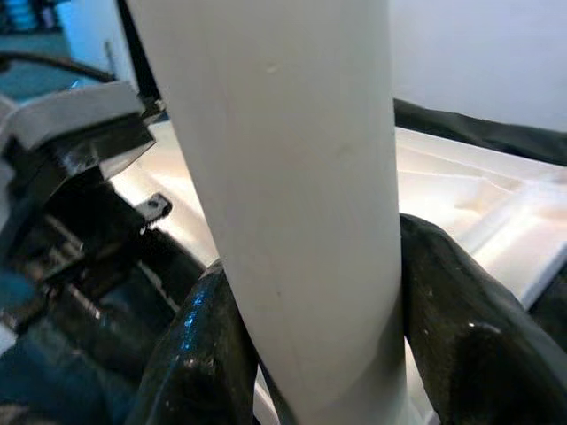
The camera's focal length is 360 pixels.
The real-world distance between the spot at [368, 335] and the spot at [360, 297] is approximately nine millimetres.
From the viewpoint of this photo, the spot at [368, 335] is sixty-six millimetres away.
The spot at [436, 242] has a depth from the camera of sixty-nine millimetres.
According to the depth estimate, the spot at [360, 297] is sixty-two millimetres from the camera.
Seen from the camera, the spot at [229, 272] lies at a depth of sixty-four millimetres.
